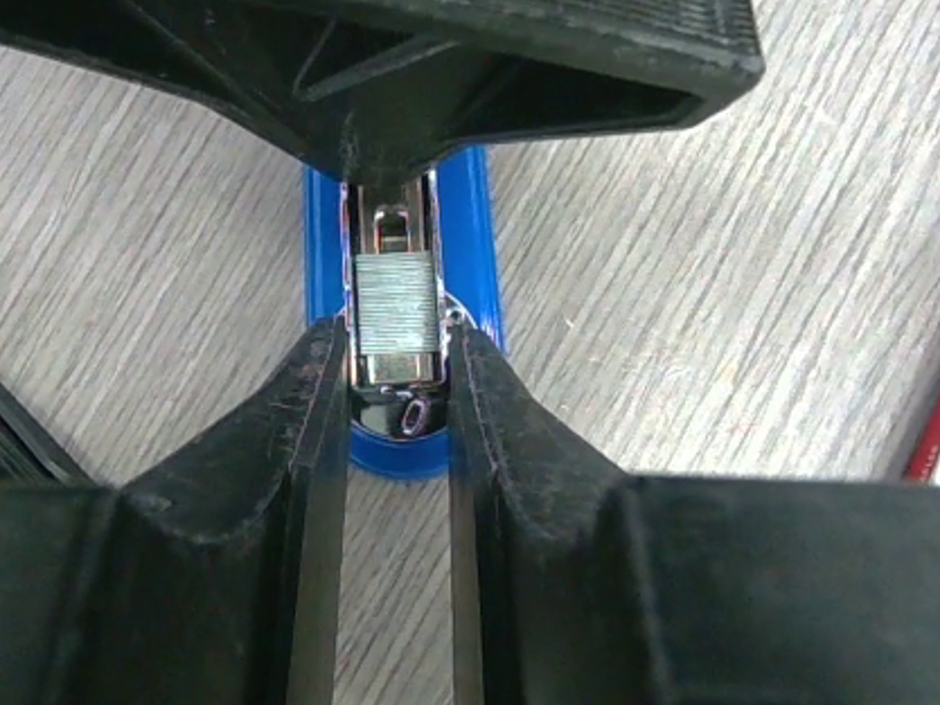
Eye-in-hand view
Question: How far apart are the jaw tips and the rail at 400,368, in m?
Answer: About 0.014 meters straight-line.

